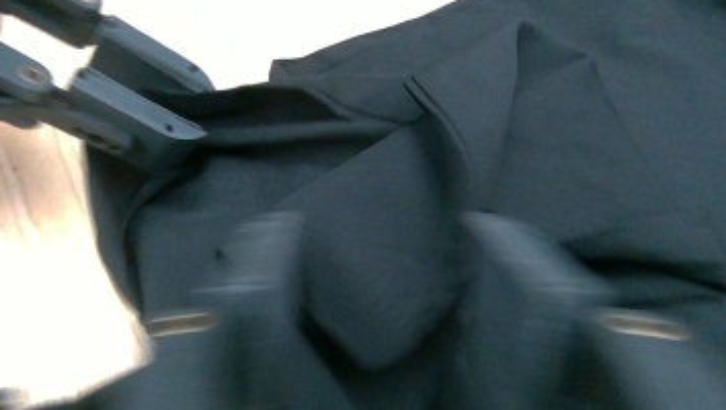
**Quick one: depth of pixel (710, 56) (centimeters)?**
21.4 cm

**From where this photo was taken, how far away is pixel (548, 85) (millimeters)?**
206 mm

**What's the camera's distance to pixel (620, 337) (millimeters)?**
64 mm

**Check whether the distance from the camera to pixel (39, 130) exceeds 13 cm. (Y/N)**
Y

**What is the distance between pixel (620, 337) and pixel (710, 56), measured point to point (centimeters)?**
21.3 cm

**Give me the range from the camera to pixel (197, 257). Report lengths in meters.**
0.152 m

